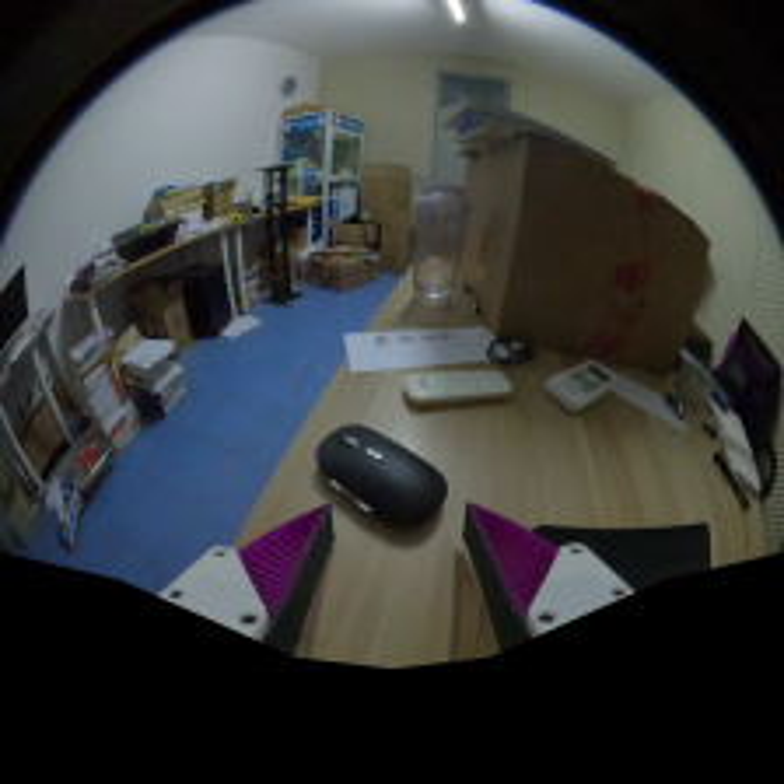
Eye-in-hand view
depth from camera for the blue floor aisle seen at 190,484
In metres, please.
Approximately 0.96 m
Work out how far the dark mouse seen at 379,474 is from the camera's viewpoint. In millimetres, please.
Approximately 206 mm
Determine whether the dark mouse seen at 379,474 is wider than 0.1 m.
No
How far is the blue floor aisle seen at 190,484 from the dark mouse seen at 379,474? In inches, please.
Approximately 44 in
